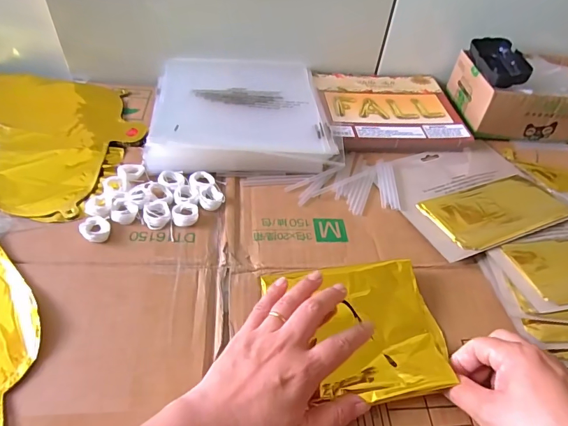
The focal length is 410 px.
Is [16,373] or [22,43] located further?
[22,43]

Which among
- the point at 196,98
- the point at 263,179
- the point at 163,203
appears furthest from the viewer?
the point at 196,98

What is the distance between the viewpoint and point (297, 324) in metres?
0.305

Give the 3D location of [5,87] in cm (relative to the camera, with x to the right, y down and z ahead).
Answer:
(-48.2, -21.7, 70.4)

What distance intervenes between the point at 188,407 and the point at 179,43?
0.611 meters

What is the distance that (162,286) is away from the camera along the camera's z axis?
368mm

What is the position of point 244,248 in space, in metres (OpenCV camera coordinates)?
(-0.039, 0.035, 0.409)

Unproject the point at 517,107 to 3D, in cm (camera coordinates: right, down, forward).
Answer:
(30.1, -13.6, 53.1)

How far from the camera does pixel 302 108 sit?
0.542 metres

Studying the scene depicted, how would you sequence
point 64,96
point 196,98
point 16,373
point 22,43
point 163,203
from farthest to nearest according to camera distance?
1. point 64,96
2. point 22,43
3. point 196,98
4. point 163,203
5. point 16,373

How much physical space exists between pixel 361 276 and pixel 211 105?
0.305m

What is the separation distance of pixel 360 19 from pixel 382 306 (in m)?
0.567

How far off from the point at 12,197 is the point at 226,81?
12.13 inches

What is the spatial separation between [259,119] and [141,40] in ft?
0.953

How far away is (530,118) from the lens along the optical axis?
548 millimetres

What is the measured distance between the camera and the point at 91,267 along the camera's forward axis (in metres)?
0.376

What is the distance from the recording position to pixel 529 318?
360 mm

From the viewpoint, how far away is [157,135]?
46.9 centimetres

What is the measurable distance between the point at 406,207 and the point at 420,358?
180mm

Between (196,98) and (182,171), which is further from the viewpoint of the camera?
(196,98)

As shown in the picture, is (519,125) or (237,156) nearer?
(237,156)

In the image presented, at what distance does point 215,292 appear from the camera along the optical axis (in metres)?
0.371

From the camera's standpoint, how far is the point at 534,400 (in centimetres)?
25.5
